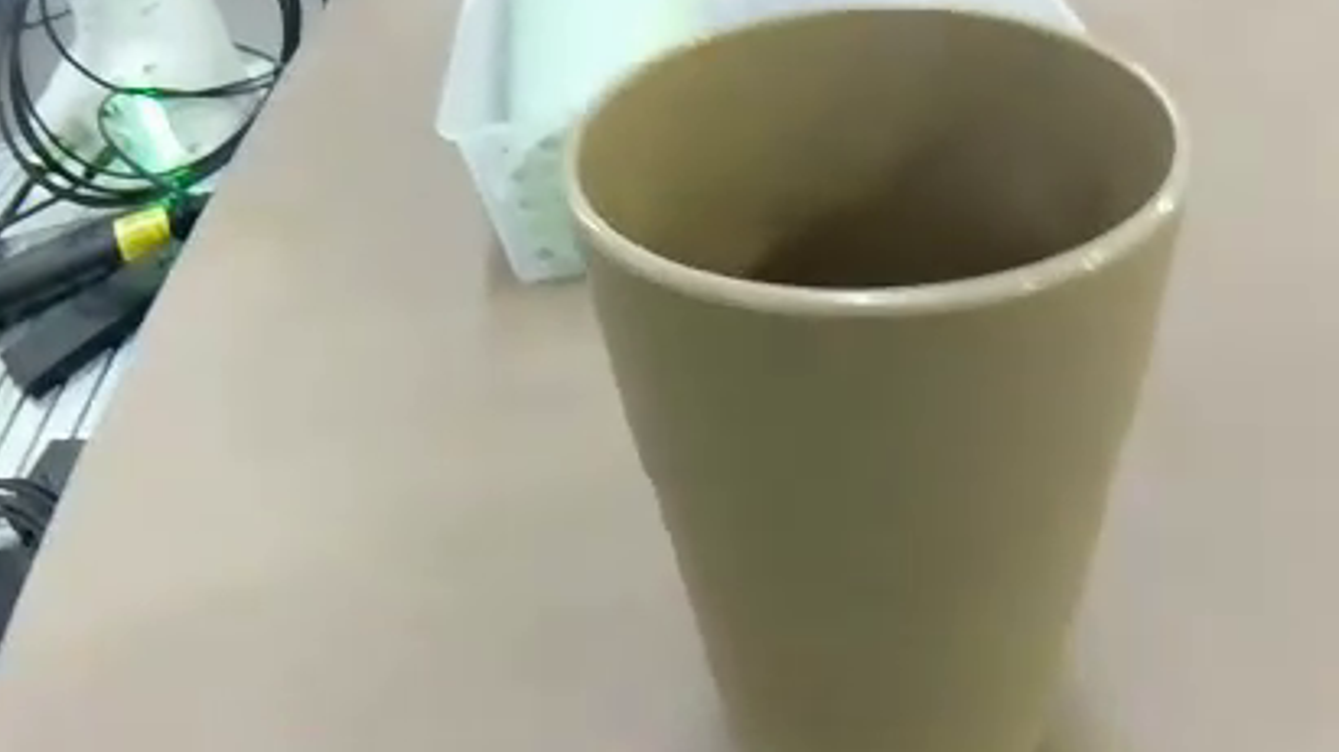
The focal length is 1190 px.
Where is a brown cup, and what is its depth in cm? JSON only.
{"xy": [878, 232], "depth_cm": 20.6}
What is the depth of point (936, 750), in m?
0.204
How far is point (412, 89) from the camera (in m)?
0.558
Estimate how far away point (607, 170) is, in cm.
16.6
